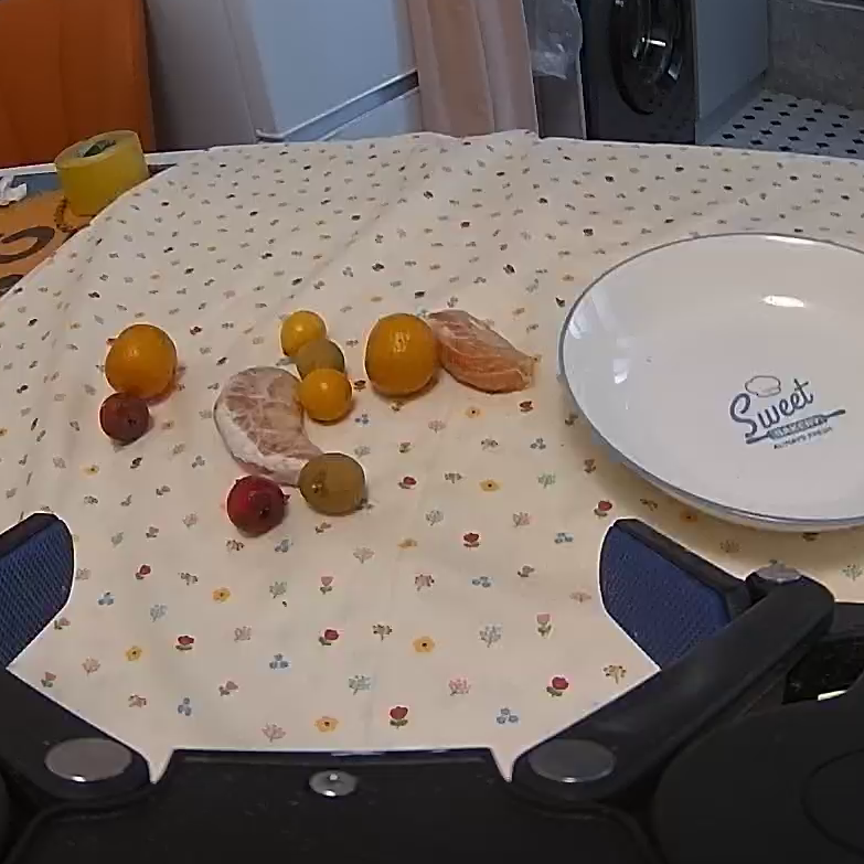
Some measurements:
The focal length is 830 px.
Q1. If the pale peeled wedge were shoved sideways into the peeled orange segment, which side of the pale peeled wedge would take the hit, right or left, as the camera sees it?
A1. right

Q2. If the wrist camera rolled 180 degrees about its lens axis, on which side of the pale peeled wedge would the peeled orange segment appear, right or left?
A2. left

Q3. To bring the white plate at pixel 641,316 to the middle of the view, should the viewport pan left or right?
A3. right

